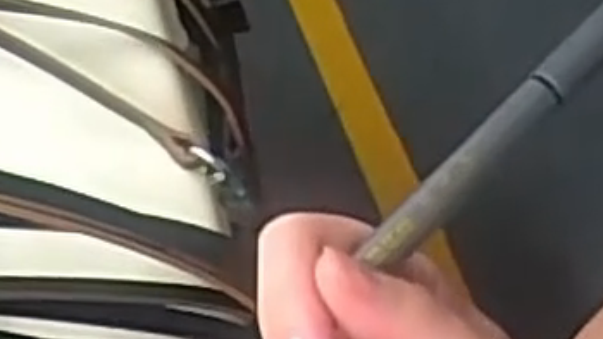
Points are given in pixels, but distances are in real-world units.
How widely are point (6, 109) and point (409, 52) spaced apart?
148.4 centimetres

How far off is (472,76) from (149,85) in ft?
5.300

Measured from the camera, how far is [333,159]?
1.988 m

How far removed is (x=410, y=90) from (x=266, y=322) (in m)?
1.794

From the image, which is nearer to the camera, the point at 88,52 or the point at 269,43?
the point at 88,52

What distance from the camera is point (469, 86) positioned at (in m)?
2.119

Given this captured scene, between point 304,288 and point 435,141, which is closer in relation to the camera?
point 304,288

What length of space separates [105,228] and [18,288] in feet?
0.150

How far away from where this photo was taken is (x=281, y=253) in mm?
267

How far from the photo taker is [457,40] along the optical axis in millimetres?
2082

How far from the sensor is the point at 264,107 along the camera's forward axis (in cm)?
194.4

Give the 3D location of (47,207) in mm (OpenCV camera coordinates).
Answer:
(-91, 13, 422)

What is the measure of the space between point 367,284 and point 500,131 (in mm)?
54

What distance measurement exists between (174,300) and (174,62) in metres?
0.153

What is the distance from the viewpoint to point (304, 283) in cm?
26.1

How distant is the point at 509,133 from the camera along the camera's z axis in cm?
28.5

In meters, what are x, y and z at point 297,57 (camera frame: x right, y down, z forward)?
(-0.007, -0.182, 1.930)

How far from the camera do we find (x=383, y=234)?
279 mm

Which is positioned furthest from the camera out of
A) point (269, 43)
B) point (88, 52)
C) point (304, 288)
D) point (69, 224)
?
point (269, 43)

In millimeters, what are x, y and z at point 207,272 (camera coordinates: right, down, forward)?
(-36, 40, 455)

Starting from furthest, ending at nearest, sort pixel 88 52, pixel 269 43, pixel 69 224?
pixel 269 43
pixel 88 52
pixel 69 224

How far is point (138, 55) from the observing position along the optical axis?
0.551 metres

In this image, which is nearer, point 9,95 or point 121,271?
point 121,271
